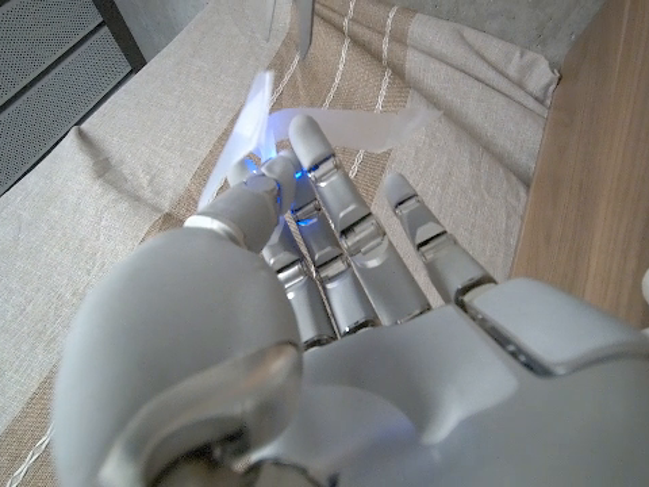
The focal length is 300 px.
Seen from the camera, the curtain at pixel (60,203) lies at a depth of 509 millimetres.
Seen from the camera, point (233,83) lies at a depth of 651 millimetres.
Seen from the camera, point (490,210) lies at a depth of 537 millimetres.
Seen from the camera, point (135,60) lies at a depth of 1372 millimetres.
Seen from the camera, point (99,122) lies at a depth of 597 millimetres.
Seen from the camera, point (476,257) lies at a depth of 502 millimetres.
